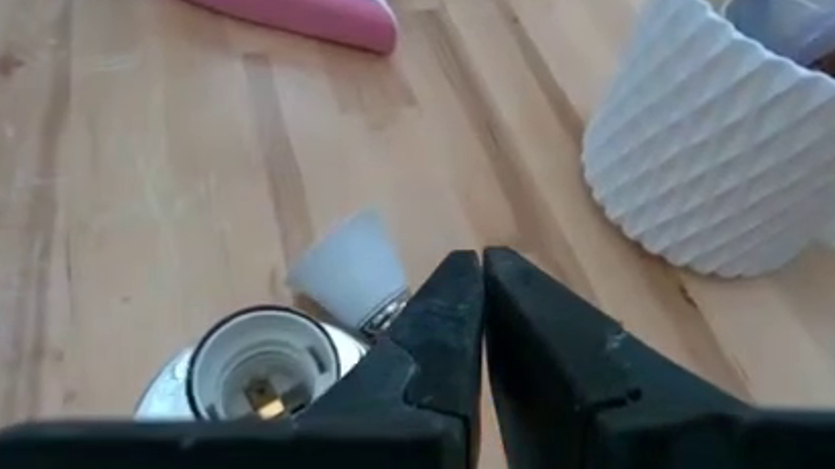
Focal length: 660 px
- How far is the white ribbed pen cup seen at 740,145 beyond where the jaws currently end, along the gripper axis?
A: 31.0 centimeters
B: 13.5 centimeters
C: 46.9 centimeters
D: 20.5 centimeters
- B
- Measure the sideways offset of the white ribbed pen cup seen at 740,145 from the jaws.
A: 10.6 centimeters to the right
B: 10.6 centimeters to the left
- A
